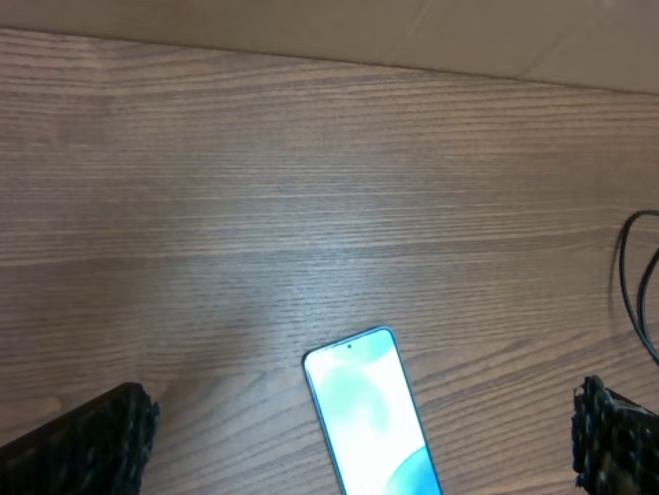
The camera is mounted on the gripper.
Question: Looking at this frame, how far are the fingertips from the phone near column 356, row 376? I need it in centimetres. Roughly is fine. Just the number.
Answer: 26

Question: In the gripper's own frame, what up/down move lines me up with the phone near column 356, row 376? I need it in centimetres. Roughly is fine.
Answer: down: 17

